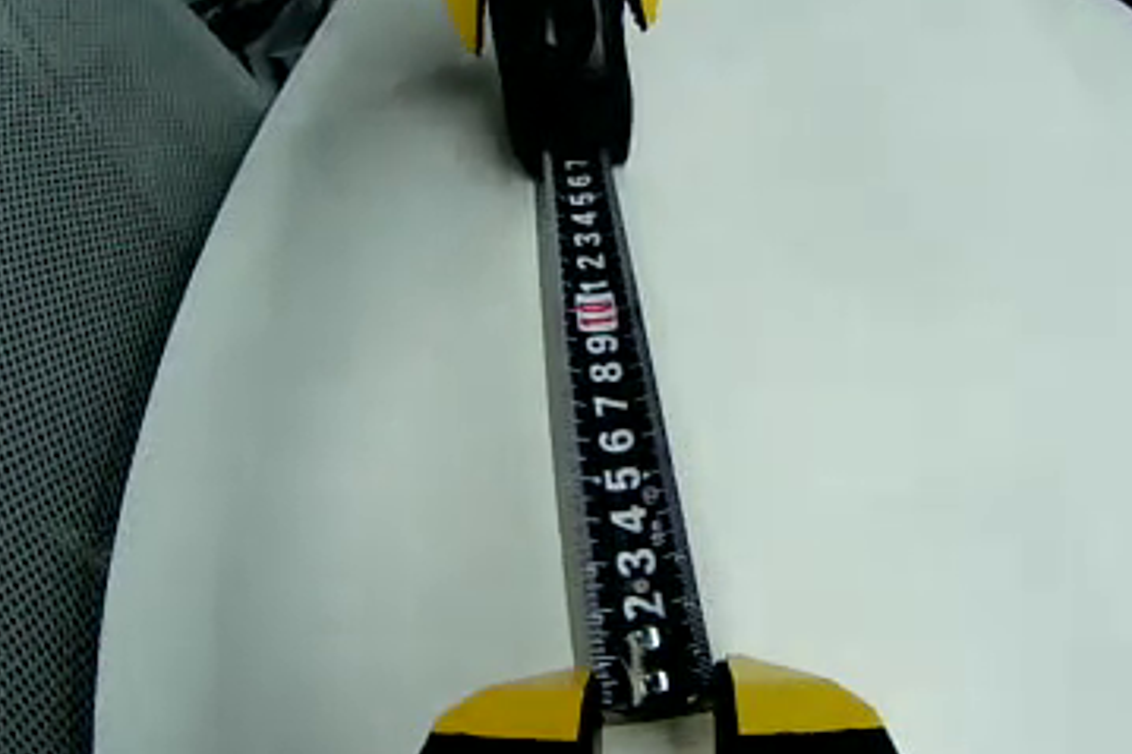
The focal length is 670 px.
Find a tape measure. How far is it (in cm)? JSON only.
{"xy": [622, 525], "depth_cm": 13.8}
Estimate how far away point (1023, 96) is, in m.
0.265
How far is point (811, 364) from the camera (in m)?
0.178
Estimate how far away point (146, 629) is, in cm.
13.5
